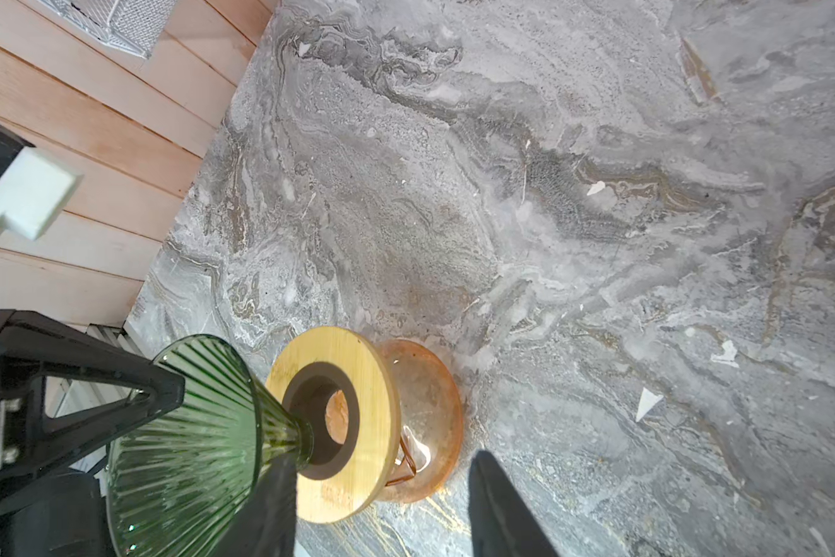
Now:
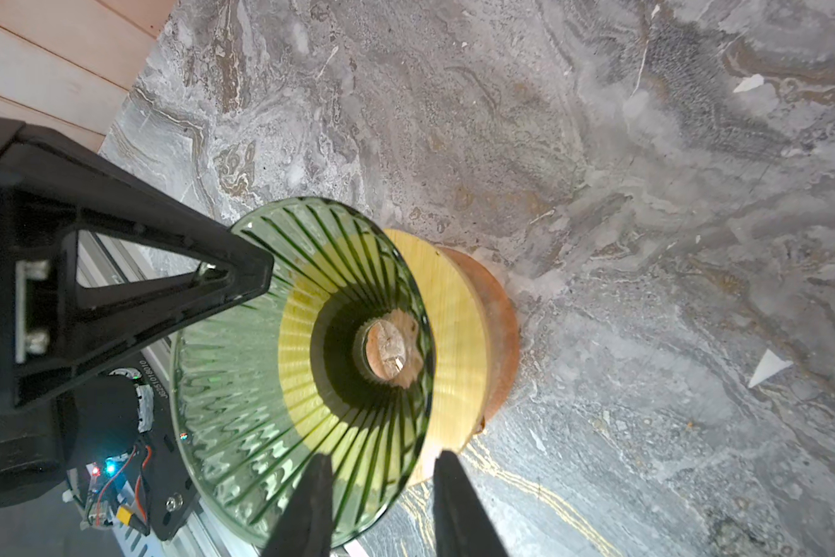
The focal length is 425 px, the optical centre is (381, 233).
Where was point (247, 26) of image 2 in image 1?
[249, 184]
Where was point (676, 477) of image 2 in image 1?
[597, 509]
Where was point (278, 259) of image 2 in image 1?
moved
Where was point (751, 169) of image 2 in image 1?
[608, 250]
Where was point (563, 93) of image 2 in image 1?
[474, 209]
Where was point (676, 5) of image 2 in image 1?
[540, 139]
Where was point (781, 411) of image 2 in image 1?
[662, 437]
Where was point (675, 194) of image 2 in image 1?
[561, 274]
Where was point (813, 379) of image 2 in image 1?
[679, 407]
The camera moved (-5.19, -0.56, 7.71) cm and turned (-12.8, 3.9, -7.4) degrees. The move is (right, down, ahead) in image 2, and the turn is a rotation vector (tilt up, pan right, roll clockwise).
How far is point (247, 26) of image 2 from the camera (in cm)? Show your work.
Same point in image 1: (249, 184)
Lens distortion: small, but non-square pixels can throw off triangulation
Depth by eye ≈ 39.6 cm
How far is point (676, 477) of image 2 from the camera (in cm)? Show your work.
Same point in image 1: (597, 509)
Lens distortion: small, but non-square pixels can throw off triangulation
Depth by eye ≈ 20.5 cm
